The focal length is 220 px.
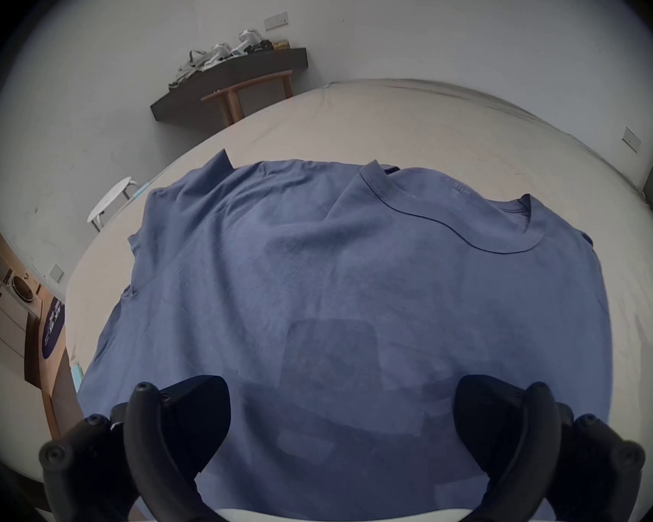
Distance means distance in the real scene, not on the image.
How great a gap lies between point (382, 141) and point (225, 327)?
12.05 inches

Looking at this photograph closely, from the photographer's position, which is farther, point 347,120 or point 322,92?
point 322,92

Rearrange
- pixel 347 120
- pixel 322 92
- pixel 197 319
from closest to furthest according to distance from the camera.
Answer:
pixel 197 319
pixel 347 120
pixel 322 92

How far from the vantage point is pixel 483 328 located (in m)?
0.126

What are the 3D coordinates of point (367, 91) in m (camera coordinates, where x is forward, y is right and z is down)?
(0.614, 0.132, -0.610)

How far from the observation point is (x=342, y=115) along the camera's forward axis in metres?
0.400

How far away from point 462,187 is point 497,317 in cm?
11.7

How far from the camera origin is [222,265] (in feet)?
0.629

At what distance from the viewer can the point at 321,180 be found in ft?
0.804

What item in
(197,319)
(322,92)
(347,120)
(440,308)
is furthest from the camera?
(322,92)

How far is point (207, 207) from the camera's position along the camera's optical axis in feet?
0.684

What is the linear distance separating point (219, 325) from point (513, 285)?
0.248 m

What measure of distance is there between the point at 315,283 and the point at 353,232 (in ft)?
0.188

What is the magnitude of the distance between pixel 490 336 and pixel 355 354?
0.332ft

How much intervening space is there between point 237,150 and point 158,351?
1.133ft

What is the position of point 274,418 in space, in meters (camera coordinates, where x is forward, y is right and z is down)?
(0.111, -0.035, 0.098)

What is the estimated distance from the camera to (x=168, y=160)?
1284 millimetres

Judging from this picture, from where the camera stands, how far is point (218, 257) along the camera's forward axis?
0.198 meters

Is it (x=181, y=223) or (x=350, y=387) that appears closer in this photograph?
(x=350, y=387)

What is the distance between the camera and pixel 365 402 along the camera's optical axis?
0.367ft

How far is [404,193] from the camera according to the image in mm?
205

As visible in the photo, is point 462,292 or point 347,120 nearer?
point 462,292

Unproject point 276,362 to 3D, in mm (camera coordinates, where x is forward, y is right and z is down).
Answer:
(135, -35, 68)
